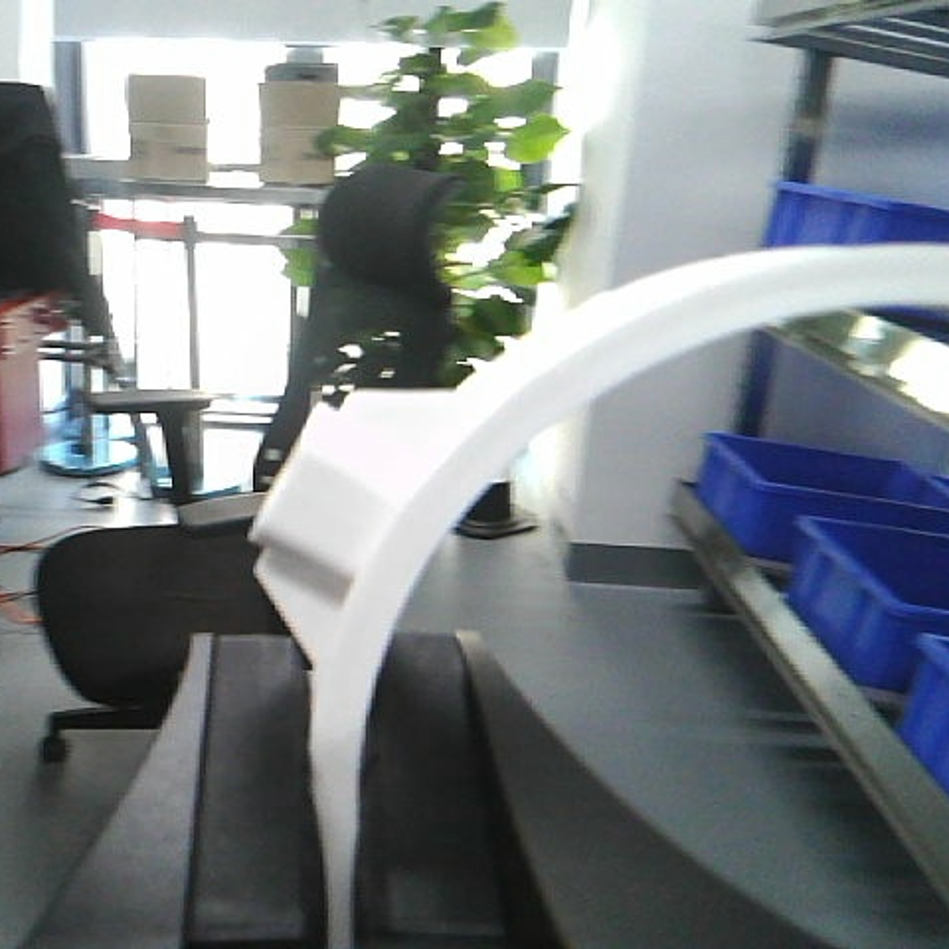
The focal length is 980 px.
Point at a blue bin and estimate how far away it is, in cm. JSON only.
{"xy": [872, 588], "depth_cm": 151.1}
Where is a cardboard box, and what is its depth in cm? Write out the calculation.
Pixel: (169, 99)
Edges: (127, 99), (204, 99)
Apparent size = 204 - 127 = 77 px
True size ≈ 23.0 cm
Depth = focal length · true size / apparent size = 980 · 23.0 / 77 = 292.7 cm
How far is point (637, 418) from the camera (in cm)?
235.2
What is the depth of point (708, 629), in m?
2.340
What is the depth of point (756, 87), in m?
2.114
